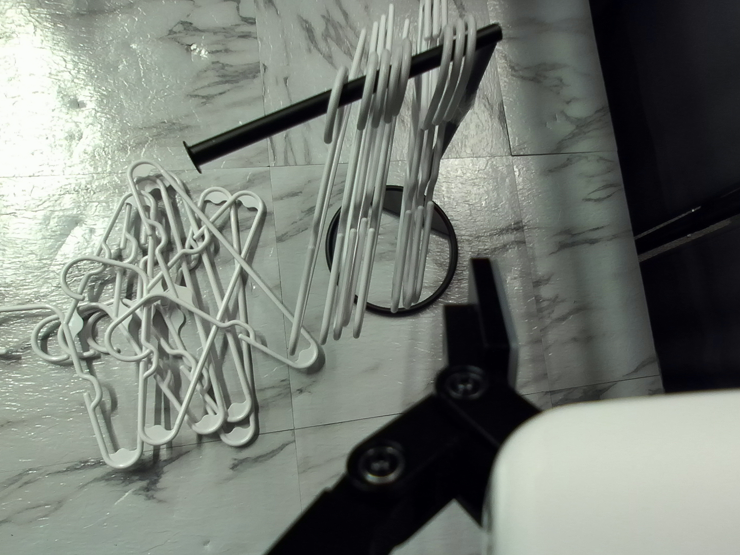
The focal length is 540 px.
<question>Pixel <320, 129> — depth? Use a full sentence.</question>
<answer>The range from the camera to pixel <320, 129> is 680 mm.</answer>
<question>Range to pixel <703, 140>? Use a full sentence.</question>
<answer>Along the camera's viewing axis, pixel <703, 140> is 718 mm out.</answer>
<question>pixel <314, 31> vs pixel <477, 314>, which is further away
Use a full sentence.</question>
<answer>As for pixel <314, 31> and pixel <477, 314>, the farther away is pixel <314, 31>.</answer>
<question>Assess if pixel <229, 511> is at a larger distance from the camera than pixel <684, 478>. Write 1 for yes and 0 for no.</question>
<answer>1</answer>
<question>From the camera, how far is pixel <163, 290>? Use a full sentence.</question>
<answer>The depth at pixel <163, 290> is 607 mm.</answer>
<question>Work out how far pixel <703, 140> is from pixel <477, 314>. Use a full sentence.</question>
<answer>The actual distance between pixel <703, 140> and pixel <477, 314> is close to 769 mm.</answer>
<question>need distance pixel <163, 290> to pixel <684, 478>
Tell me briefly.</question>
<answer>Straight-line distance, pixel <163, 290> to pixel <684, 478>: 603 mm.</answer>
